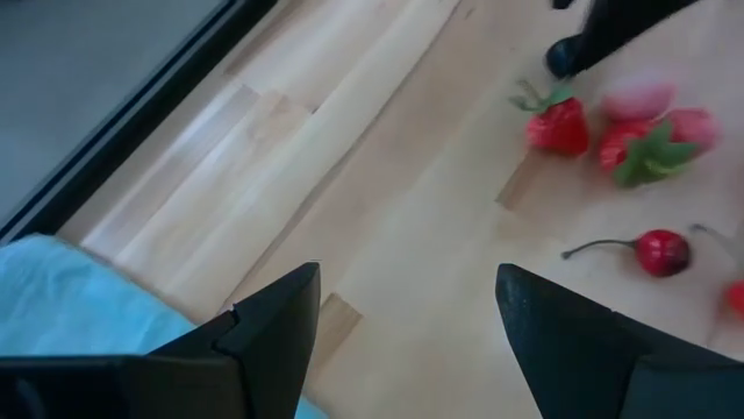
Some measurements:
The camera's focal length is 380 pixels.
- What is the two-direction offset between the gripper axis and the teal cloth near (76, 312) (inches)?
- The gripper should go 7.6 in left and 3.1 in down.
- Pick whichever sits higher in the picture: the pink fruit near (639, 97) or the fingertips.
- The pink fruit near (639, 97) is higher in the picture.
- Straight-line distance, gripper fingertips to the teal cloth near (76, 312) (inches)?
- About 9.0 in.
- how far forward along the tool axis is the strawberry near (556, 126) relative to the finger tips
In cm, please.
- Close to 10.9 cm.
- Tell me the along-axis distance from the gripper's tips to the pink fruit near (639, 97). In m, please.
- 0.111 m.
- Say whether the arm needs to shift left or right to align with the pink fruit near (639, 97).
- Confirmed: right.
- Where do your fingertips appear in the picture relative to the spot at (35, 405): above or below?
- In the picture, the fingertips are above the spot at (35, 405).
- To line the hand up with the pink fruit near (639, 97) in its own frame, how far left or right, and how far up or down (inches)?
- Aligning the claw with the pink fruit near (639, 97) in the tool frame takes 5.1 in right and 1.8 in up.
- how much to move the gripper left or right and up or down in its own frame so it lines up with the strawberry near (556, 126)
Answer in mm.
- The sideways and vertical offset from the gripper's axis to the strawberry near (556, 126) is 87 mm right and 30 mm up.
